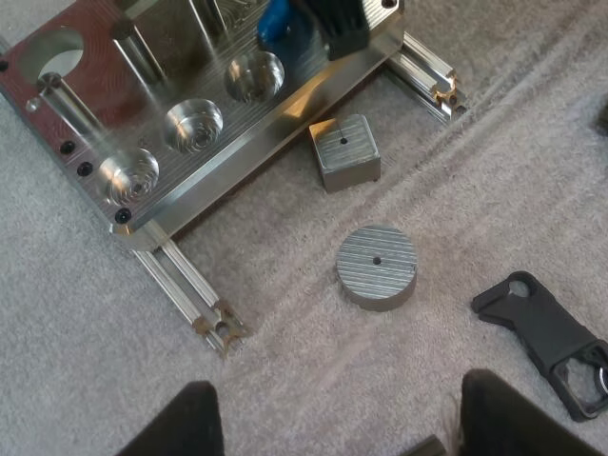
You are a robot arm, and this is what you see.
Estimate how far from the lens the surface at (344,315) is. In camera coordinates, the surface at (344,315) has a depth of 37.3 centimeters.
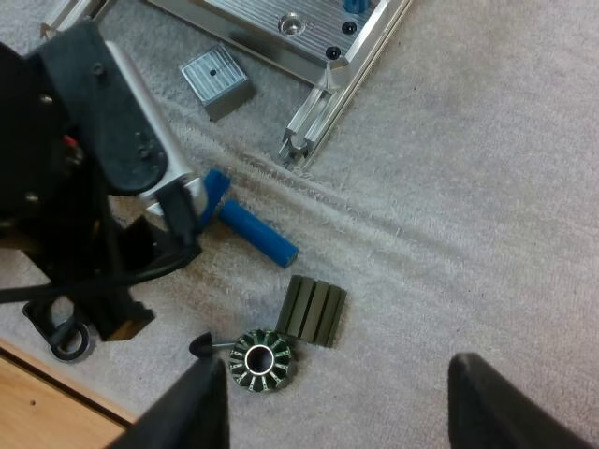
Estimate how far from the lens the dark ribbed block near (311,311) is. In camera coordinates, the dark ribbed block near (311,311) has a depth of 38.5 centimeters.
